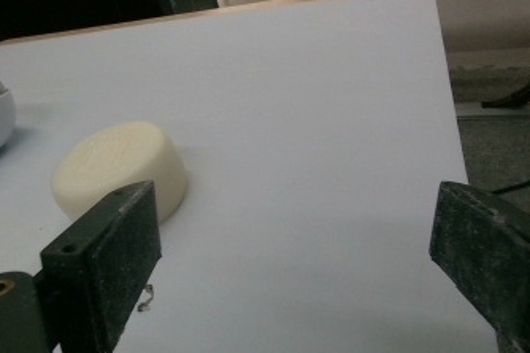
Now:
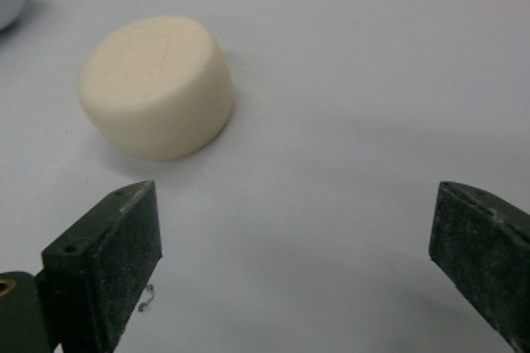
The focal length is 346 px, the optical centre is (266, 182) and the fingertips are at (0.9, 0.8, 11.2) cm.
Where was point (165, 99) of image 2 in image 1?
[124, 180]
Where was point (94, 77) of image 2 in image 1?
[65, 172]
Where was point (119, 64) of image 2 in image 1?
[87, 160]
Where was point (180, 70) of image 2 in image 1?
[136, 157]
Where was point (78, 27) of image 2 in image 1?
[57, 145]
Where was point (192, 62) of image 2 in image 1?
[147, 151]
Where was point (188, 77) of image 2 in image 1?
[143, 161]
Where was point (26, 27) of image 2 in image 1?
[11, 151]
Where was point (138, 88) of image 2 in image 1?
[102, 175]
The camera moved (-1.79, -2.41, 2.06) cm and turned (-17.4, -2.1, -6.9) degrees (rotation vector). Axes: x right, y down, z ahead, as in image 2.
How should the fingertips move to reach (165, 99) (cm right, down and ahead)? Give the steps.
Match in image 1: (124, 180)
Lens distortion: small
With the camera's turn undone = (124, 180) rotated by (17.4, 2.1, 6.9) degrees = (139, 55)
Parallax in y = 55 - 99 = -44 px
Pixels from centre = 55 - 182 = -127 px
Depth = (focal length * move down - pixels from centre * move ahead) / parallax = (346 * (-2.41) - (-127) * 2.06) / (-44) = (-833.86 - (-261.62)) / (-44) = -572.24 / (-44) = 13.0 cm
Right of the camera = (x - centre x) * depth / focal length = (165 - 266) * 13.0 / 346 = -3.8 cm
Down from the camera = (y - centre y) * depth / focal length = (99 - 182) * 13.0 / 346 = -3.1 cm
From the fingertips = (right, down, depth) - fingertips = (-3.8, -3.1, 13.0) - (0.9, 0.8, 11.2) = (-4.7, -3.9, 1.8) cm
Would the fingertips close on that exact spot? no
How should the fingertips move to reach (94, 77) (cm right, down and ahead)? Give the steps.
Match in image 1: (65, 172)
Lens distortion: small
With the camera's turn undone = (65, 172) rotated by (17.4, 2.1, 6.9) degrees = (78, 39)
Parallax in y = 39 - 77 = -38 px
Pixels from centre = 39 - 182 = -143 px
Depth = (focal length * move down - pixels from centre * move ahead) / parallax = (346 * (-2.41) - (-143) * 2.06) / (-38) = (-833.86 - (-294.58)) / (-38) = -539.28 / (-38) = 14.2 cm
Right of the camera = (x - centre x) * depth / focal length = (94 - 266) * 14.2 / 346 = -7.1 cm
Down from the camera = (y - centre y) * depth / focal length = (77 - 182) * 14.2 / 346 = -4.3 cm
From the fingertips = (right, down, depth) - fingertips = (-7.1, -4.3, 14.2) - (0.9, 0.8, 11.2) = (-8.0, -5.1, 3.0) cm
Would the fingertips close on that exact spot? no
